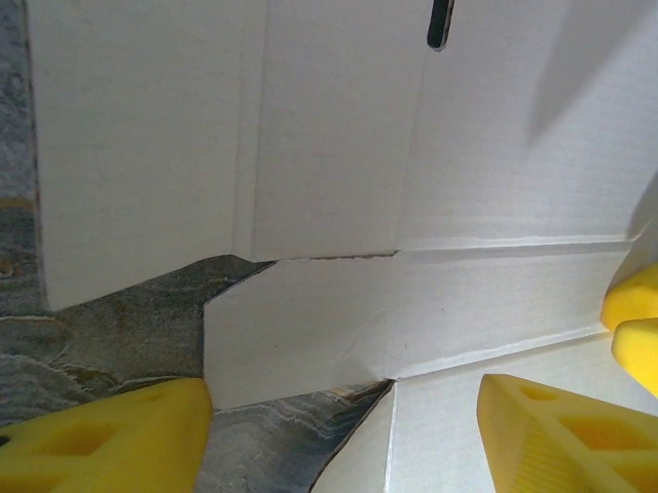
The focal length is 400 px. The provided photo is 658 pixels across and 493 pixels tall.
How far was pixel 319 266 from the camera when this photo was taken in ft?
0.329

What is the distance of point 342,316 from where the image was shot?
0.107m

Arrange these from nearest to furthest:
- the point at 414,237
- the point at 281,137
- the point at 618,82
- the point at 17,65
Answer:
the point at 17,65, the point at 281,137, the point at 414,237, the point at 618,82

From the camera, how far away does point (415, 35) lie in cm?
10.0

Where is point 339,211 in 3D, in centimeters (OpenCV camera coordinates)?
(0.1, -0.9, 10.0)

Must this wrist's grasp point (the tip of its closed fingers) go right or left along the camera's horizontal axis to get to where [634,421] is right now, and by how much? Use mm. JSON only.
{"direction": "right", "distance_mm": 49}

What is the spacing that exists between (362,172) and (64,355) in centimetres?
7.5

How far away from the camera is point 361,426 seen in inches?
4.63

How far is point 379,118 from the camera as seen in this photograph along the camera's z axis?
0.328 ft

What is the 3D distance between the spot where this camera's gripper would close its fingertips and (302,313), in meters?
0.022

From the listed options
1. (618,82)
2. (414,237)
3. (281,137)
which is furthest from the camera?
(618,82)

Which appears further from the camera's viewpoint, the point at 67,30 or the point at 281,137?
the point at 281,137

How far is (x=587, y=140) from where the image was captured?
0.458 ft

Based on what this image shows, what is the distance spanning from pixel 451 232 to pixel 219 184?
6.8 centimetres

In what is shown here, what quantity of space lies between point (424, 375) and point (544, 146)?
0.083 m

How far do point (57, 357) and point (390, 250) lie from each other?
7.9 cm

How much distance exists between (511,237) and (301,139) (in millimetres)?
79

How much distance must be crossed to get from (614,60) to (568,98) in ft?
0.087

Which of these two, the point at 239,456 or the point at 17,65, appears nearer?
the point at 17,65

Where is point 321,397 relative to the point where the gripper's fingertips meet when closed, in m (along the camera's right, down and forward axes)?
(-0.005, 0.006, 0.016)

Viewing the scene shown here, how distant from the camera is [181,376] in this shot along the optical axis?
0.090 metres

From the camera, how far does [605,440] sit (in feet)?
0.230

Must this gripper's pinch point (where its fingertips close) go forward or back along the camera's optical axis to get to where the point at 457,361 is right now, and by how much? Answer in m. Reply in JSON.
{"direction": "forward", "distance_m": 0.038}

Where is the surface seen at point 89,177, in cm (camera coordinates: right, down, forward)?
(-4.5, -1.3, 7.4)

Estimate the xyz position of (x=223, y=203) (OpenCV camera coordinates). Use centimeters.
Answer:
(-2.4, -0.9, 8.6)

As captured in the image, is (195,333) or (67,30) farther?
(195,333)

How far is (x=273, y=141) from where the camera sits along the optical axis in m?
0.089
